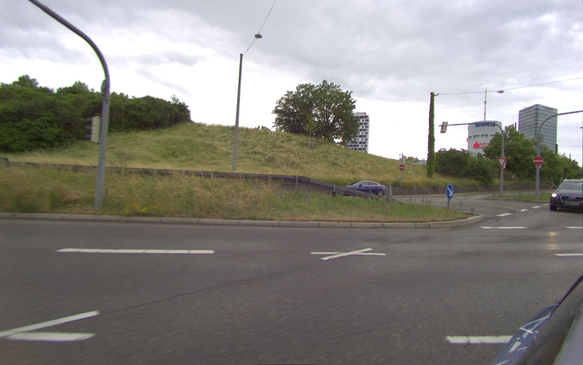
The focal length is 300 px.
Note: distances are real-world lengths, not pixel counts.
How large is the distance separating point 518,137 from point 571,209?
46981mm

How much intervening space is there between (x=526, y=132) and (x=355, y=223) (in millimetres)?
60937

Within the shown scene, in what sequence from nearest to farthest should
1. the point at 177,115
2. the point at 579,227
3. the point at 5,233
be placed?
1. the point at 5,233
2. the point at 579,227
3. the point at 177,115

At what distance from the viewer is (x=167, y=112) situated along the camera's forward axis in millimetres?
38563

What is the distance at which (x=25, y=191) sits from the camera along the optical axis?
975 centimetres

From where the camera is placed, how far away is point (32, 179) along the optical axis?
1067 centimetres

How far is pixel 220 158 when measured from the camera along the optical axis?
29837 millimetres

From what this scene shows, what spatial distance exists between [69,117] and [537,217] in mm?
37001

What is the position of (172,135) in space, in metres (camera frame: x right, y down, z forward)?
(-12.93, -4.66, 33.91)

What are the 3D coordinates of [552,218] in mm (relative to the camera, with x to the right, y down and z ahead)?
(10333, 1491, 11770)

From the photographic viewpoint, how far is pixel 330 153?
36824 millimetres

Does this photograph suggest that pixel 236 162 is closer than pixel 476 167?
Yes

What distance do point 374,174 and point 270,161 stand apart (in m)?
11.3

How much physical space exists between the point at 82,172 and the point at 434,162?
115 feet

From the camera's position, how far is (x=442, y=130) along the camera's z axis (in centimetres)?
2727

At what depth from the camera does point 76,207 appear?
9.81m

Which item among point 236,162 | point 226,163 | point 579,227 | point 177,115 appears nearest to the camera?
point 579,227

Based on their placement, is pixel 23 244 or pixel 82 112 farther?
pixel 82 112

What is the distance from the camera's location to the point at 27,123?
1101 inches

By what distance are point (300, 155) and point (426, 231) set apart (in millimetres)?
26027

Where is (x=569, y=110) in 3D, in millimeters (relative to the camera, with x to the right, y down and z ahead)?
(19136, -4470, 20440)

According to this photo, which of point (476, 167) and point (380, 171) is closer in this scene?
point (380, 171)

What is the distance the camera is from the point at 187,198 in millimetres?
10665
